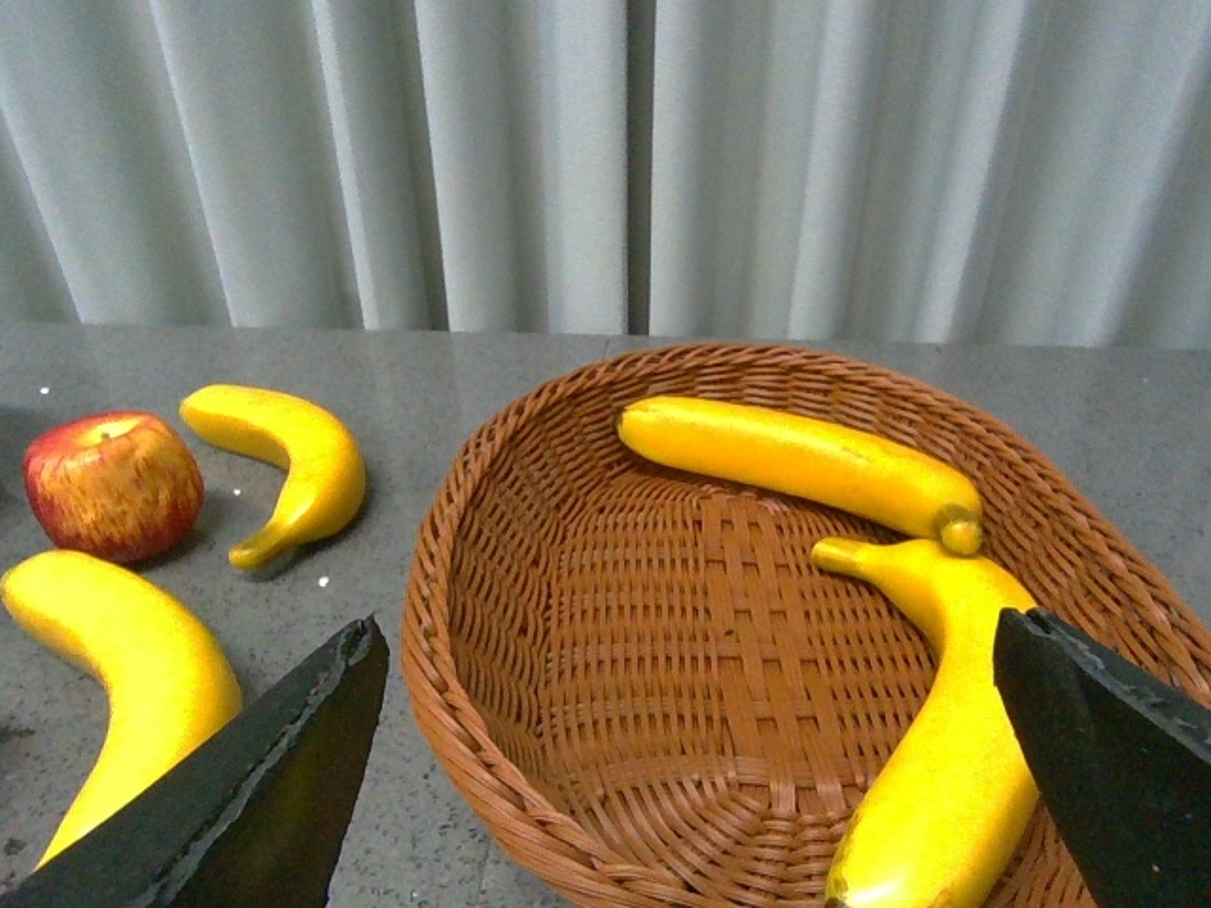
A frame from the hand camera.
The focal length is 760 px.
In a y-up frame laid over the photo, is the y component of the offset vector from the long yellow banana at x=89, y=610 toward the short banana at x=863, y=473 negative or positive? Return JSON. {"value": "positive"}
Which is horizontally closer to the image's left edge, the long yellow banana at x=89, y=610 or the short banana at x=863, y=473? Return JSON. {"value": "the long yellow banana"}
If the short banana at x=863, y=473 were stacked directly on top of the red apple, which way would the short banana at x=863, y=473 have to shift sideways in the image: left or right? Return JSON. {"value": "left"}
